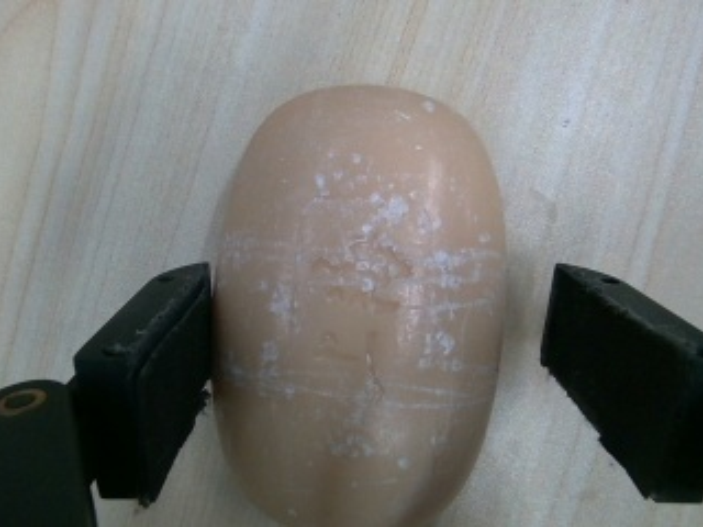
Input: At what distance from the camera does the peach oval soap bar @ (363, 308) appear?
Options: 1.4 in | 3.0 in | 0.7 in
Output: 3.0 in
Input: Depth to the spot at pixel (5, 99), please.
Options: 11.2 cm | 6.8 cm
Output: 11.2 cm
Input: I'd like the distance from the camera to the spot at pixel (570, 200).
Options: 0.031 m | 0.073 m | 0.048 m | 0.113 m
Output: 0.113 m
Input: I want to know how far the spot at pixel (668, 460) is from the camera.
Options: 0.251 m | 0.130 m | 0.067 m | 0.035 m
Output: 0.067 m
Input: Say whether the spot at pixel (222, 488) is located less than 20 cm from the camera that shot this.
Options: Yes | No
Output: Yes
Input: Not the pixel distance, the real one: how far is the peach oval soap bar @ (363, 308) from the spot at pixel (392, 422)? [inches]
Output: 1.0 in
